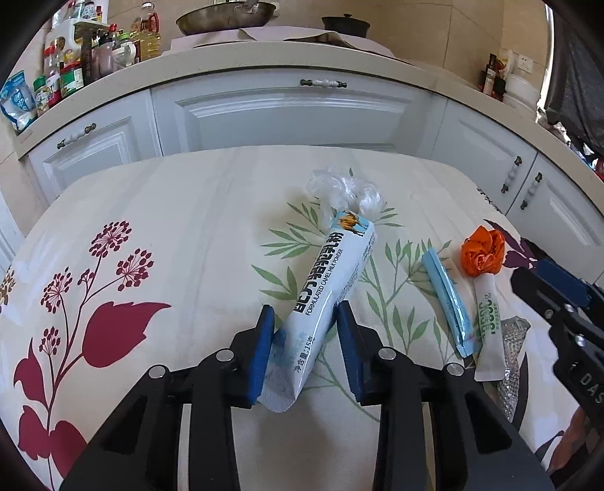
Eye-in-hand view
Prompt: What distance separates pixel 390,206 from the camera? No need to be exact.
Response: Roughly 23 centimetres from the viewpoint.

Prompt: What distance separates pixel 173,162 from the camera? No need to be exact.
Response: Roughly 28 centimetres from the viewpoint.

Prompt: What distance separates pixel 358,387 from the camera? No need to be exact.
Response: Roughly 7 centimetres from the viewpoint.

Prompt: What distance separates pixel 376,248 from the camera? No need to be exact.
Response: Roughly 18 centimetres from the viewpoint.

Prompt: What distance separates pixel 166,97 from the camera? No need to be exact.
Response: Roughly 34 centimetres from the viewpoint.

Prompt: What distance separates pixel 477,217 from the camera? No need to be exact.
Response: Roughly 24 centimetres from the viewpoint.

